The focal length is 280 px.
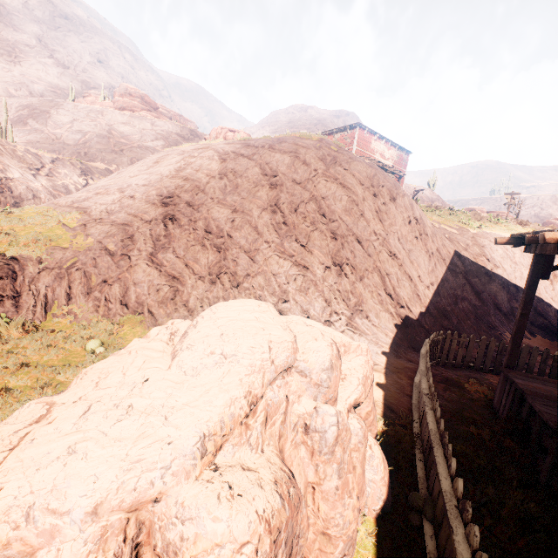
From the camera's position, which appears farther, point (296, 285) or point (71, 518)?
point (296, 285)

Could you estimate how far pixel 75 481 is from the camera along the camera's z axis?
163 cm

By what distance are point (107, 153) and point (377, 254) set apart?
4639cm

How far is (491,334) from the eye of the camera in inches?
419

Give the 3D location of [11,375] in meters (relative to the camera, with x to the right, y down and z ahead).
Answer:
(-4.82, 1.74, 5.03)

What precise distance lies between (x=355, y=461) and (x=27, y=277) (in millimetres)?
9236

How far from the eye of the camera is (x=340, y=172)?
12070mm

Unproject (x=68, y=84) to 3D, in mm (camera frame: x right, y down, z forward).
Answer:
(-47616, -44067, 63094)

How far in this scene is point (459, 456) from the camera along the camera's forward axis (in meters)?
4.39

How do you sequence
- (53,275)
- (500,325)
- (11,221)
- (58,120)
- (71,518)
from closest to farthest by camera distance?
(71,518)
(53,275)
(11,221)
(500,325)
(58,120)

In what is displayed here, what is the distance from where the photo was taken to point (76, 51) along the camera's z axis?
71.4 meters

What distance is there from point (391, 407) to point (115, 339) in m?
6.34

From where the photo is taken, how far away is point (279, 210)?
36.3 ft

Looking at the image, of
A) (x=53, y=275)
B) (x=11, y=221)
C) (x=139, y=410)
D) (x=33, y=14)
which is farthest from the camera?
(x=33, y=14)

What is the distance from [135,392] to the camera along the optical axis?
7.54ft

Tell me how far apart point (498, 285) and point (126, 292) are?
1513 cm

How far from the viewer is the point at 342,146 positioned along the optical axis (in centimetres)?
1463

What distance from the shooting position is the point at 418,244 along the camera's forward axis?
37.8 feet

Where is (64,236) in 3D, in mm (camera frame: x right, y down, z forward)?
(-7366, -1455, 9602)

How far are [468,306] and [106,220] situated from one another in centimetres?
1452

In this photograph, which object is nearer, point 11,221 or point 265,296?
point 265,296

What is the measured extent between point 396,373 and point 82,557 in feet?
23.1

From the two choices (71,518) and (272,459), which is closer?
(71,518)
